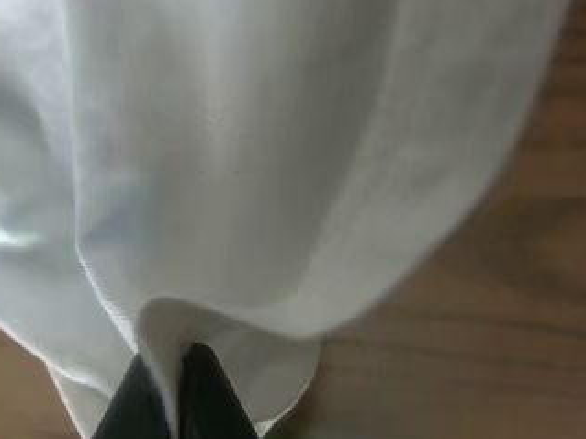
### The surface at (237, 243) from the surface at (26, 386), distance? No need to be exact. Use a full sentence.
The straight-line distance between the surface at (237, 243) and the surface at (26, 386) is 6 in.

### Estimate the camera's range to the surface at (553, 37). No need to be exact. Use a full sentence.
The surface at (553, 37) is at a depth of 5 in.

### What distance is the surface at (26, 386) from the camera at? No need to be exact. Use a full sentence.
The surface at (26, 386) appears at a camera distance of 10 in.

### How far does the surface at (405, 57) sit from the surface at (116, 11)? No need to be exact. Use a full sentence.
Measured point to point, the surface at (116, 11) and the surface at (405, 57) are 3 in apart.

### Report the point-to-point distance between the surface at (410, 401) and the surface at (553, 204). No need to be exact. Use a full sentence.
The Euclidean distance from the surface at (410, 401) to the surface at (553, 204) measures 4 in.

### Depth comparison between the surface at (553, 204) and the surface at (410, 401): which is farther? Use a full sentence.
Between the surface at (553, 204) and the surface at (410, 401), the more distant from the lens is the surface at (410, 401).

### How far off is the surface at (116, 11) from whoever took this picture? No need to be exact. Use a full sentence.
The depth of the surface at (116, 11) is 5 in.

